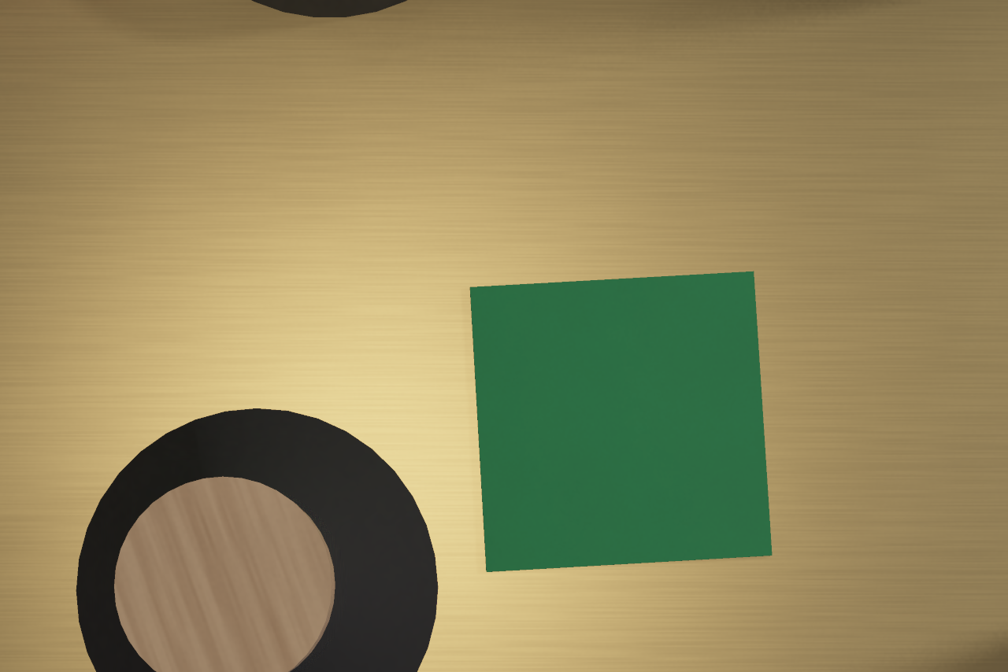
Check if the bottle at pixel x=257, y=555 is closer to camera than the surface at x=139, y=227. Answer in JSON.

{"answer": true}

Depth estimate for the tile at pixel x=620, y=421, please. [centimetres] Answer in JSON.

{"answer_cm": 69.0}

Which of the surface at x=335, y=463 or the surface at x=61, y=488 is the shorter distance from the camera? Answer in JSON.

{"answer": "surface at x=335, y=463"}

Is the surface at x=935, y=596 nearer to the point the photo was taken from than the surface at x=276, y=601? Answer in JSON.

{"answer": false}

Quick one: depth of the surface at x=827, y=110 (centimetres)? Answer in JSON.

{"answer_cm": 69.9}

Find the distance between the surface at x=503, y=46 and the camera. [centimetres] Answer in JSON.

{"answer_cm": 69.8}

